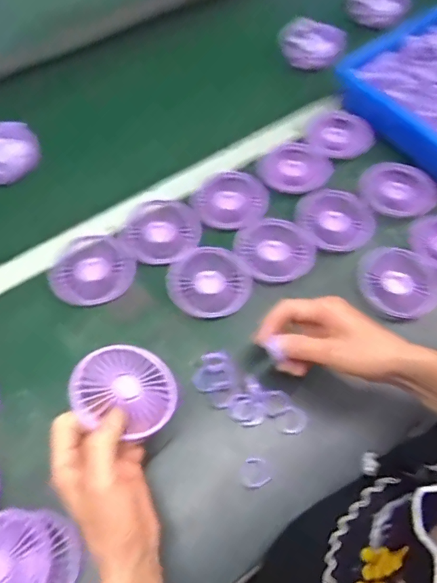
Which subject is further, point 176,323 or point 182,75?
point 182,75

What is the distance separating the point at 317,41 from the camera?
74.1cm

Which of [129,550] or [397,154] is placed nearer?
[129,550]

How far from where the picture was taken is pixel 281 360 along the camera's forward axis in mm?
420

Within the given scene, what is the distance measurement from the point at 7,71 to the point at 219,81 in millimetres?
465

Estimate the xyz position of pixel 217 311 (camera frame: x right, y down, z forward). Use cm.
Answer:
(-0.1, 2.3, 51.2)

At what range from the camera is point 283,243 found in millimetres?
558

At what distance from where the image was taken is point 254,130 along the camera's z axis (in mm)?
1111

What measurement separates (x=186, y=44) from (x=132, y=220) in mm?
678

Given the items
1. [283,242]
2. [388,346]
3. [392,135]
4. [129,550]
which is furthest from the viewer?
[392,135]

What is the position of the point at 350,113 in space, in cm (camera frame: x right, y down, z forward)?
(19.2, -25.8, 64.9)

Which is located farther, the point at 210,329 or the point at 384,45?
the point at 384,45

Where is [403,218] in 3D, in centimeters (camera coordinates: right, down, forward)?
(23.7, -9.4, 57.4)

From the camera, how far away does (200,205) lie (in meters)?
0.575

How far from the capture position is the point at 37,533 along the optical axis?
40.3cm

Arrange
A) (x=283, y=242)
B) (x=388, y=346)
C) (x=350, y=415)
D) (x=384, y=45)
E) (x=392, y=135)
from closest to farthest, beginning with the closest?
(x=388, y=346) → (x=350, y=415) → (x=283, y=242) → (x=392, y=135) → (x=384, y=45)

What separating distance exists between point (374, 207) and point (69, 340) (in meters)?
0.412

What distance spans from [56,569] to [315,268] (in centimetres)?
40.2

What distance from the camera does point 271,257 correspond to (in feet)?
1.795

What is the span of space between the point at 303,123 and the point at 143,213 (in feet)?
0.922

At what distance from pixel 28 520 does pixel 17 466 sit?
5.2cm

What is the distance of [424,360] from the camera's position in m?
0.398

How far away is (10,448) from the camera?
444mm
